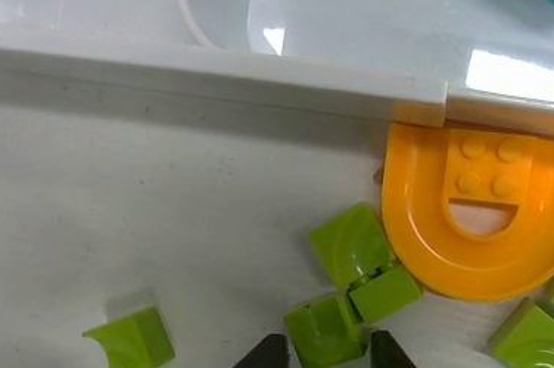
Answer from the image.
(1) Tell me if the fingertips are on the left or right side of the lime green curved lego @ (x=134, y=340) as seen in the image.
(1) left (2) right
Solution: (2) right
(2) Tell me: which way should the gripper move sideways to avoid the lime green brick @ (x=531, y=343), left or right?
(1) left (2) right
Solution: (1) left
